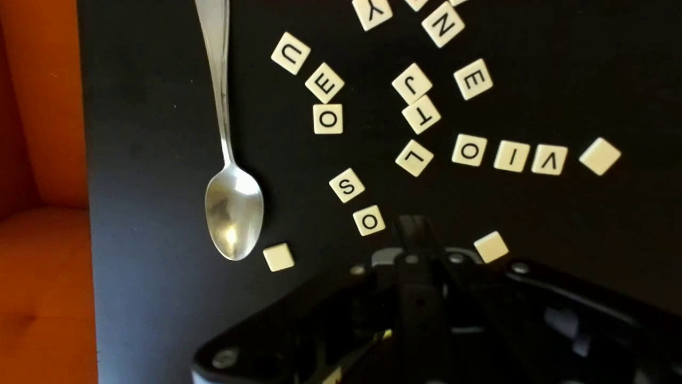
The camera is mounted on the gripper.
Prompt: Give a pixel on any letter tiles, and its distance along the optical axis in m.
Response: column 414, row 158, 0.264m

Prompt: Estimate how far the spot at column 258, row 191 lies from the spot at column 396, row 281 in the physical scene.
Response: Close to 0.176m.

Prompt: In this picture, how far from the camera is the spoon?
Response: 0.270m from the camera.

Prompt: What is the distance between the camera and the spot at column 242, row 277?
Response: I'd say 0.304m.

